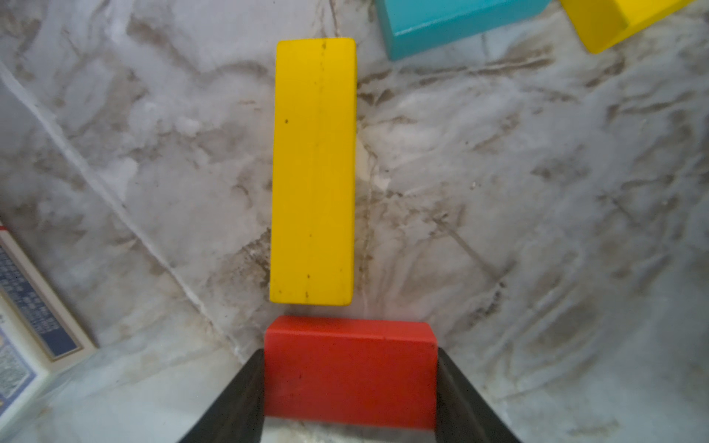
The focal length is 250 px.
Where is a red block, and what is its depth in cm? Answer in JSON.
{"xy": [348, 371], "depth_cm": 8.4}
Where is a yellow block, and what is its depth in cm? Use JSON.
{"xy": [316, 65], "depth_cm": 9.0}
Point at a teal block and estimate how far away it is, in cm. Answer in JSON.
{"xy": [422, 25], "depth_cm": 8.7}
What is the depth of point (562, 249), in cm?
9.5
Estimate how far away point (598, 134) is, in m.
0.10
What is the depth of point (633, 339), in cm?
9.2
